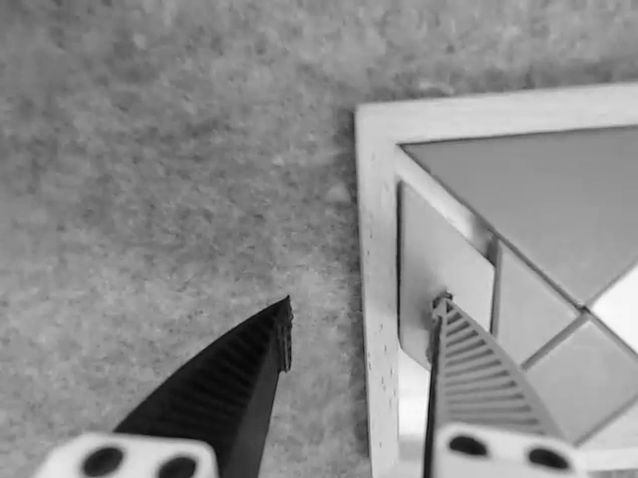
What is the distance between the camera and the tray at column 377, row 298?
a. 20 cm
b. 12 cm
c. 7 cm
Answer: b. 12 cm
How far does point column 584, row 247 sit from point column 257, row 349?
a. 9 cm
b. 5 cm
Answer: a. 9 cm
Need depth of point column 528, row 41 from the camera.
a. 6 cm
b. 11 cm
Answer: b. 11 cm
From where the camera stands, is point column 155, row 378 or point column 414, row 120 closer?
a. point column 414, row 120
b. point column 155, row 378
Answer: a. point column 414, row 120
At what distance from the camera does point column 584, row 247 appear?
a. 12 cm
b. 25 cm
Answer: a. 12 cm
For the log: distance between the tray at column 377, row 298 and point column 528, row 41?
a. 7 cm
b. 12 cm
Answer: a. 7 cm
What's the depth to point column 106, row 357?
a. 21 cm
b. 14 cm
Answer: b. 14 cm
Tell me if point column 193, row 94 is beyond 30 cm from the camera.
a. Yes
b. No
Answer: b. No
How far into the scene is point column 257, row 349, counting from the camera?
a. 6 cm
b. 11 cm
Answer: b. 11 cm
